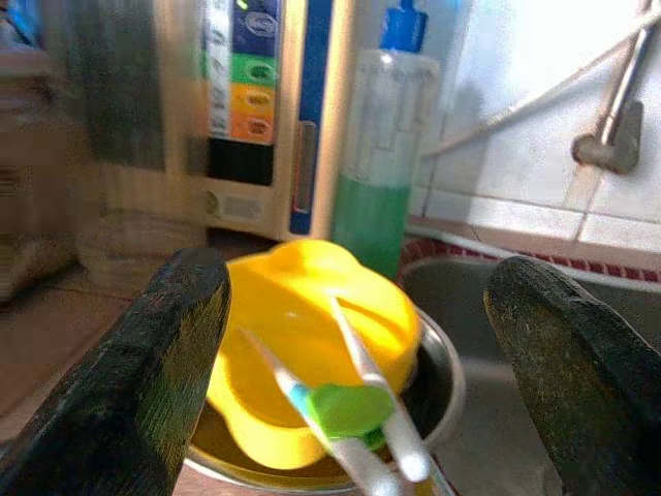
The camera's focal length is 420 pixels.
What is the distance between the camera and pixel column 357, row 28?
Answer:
28.2 cm
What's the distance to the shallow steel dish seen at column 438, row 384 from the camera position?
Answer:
20.8 cm
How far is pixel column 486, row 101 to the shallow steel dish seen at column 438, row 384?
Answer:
35.1 cm
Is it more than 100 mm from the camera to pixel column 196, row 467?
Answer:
yep
